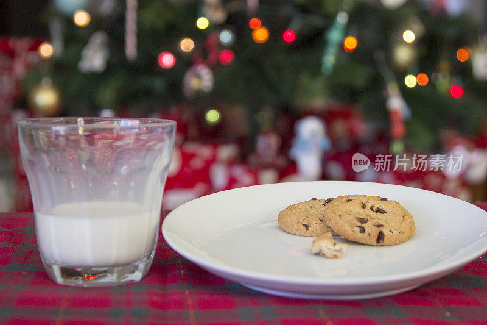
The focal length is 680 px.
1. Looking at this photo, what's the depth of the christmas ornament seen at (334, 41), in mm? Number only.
918
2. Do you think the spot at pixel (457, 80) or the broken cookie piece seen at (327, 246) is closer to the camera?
broken cookie piece seen at (327, 246)
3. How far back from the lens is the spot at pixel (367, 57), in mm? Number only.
955
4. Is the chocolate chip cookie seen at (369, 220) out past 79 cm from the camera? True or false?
False
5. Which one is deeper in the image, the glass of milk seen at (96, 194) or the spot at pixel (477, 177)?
spot at pixel (477, 177)
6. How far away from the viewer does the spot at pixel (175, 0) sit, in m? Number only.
0.931
